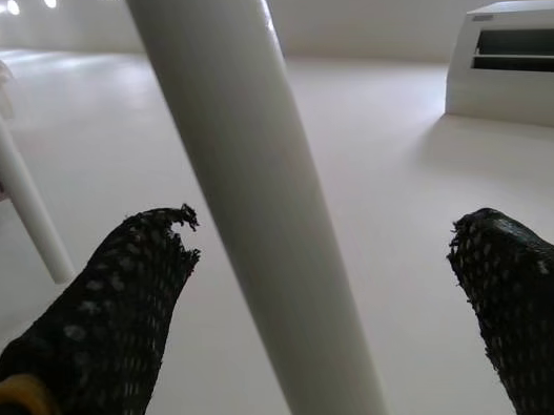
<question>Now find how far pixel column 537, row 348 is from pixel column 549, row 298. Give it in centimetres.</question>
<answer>0.9 centimetres</answer>
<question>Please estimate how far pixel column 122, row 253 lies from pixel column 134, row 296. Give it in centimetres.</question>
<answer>1.0 centimetres</answer>
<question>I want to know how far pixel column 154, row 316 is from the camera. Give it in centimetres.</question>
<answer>7.6 centimetres</answer>
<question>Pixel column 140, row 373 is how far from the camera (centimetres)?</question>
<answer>7.0 centimetres</answer>
